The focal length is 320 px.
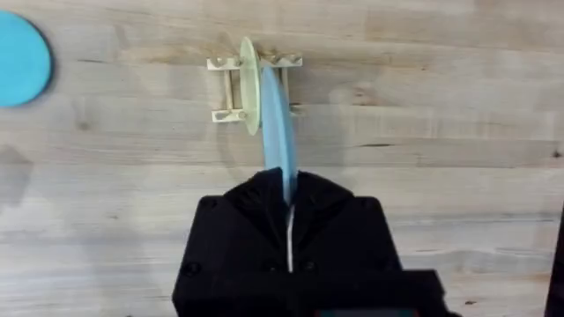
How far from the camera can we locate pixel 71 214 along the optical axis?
0.440m

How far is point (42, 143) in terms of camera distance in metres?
0.421

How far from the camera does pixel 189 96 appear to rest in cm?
43.6

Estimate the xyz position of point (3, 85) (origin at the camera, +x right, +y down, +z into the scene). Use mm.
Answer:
(-351, -85, 399)

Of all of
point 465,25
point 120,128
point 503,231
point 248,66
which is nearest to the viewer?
point 248,66

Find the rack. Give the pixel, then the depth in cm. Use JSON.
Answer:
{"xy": [231, 88], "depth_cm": 43.2}

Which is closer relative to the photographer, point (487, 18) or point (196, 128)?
point (196, 128)

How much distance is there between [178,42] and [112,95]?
111 mm

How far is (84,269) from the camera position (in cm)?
45.4

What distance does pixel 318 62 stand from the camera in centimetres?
45.2

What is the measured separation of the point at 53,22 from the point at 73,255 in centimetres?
31.1

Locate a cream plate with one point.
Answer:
(248,84)

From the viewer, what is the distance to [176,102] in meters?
0.435

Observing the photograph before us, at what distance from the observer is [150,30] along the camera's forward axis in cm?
41.7

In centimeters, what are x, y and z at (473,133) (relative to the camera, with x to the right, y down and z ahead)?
(29.2, -3.2, 50.2)

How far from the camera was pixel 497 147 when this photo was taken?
511mm

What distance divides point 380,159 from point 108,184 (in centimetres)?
38.9

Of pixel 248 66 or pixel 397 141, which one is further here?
pixel 397 141

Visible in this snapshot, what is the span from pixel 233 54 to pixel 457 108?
343 mm
